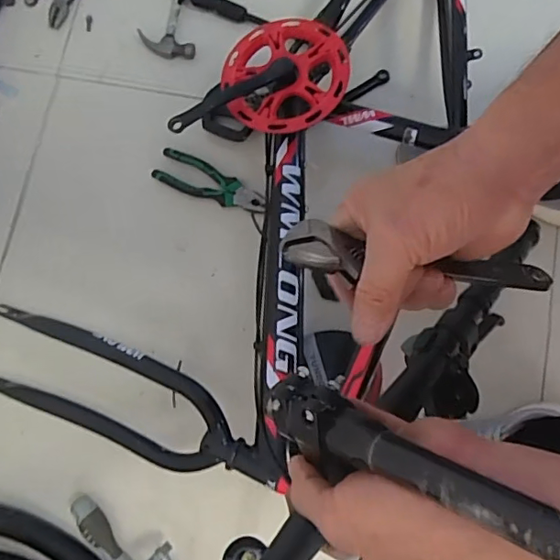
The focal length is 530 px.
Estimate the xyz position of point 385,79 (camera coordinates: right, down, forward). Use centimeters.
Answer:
(16.3, -31.3, 80.4)

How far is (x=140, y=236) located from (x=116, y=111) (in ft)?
0.677

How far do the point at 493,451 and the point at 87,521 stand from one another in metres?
0.595

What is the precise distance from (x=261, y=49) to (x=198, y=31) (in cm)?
19.0

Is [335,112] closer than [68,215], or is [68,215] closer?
[335,112]

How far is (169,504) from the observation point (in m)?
0.706

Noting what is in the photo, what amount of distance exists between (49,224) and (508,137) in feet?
2.257

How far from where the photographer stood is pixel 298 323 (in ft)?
2.072

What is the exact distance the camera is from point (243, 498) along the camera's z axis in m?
0.684

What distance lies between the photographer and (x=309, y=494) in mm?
313

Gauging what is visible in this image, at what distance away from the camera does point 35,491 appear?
0.712m

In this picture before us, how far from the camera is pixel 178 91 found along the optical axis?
810mm

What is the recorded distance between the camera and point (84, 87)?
32.02 inches

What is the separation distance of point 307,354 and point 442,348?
10.48 inches

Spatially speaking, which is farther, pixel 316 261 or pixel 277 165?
pixel 277 165

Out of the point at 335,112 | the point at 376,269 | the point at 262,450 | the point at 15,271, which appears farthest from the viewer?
the point at 15,271

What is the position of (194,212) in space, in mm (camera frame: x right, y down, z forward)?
(-127, -101, 774)

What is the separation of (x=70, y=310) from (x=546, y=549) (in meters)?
0.694

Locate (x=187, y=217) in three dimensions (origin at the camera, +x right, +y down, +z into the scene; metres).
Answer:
(-0.138, -0.093, 0.775)

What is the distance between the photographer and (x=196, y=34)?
31.98 inches

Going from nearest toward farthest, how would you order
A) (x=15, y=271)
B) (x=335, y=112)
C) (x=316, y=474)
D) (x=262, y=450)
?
(x=316, y=474)
(x=262, y=450)
(x=335, y=112)
(x=15, y=271)

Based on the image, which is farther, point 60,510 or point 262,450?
point 60,510

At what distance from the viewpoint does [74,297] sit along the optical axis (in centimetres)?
77.3
